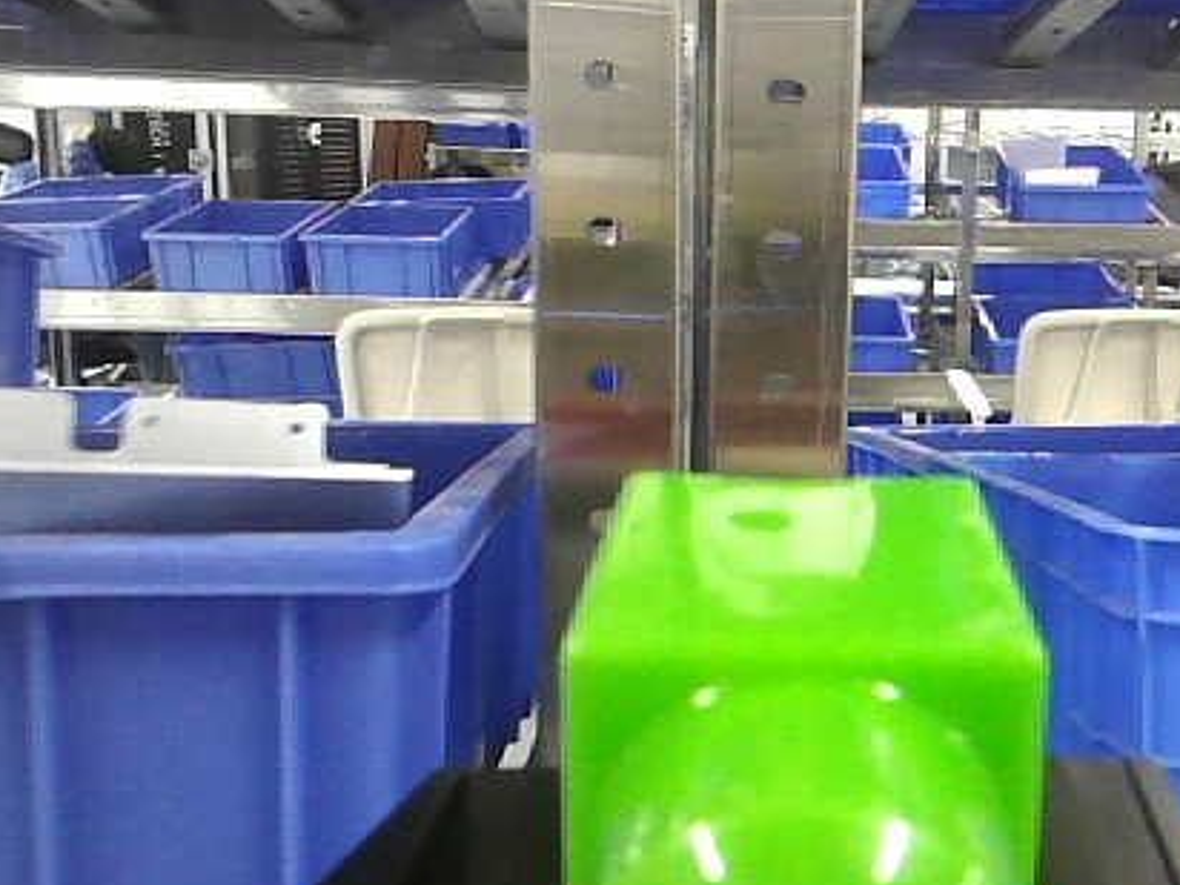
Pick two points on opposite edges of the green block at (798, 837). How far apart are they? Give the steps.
Actual span ≈ 2.9 cm
Opposite edges: (565, 837), (1038, 837)
Apparent span = 1038 - 565 = 473 px
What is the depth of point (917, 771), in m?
0.081
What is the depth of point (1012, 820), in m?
0.087
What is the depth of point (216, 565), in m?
0.349
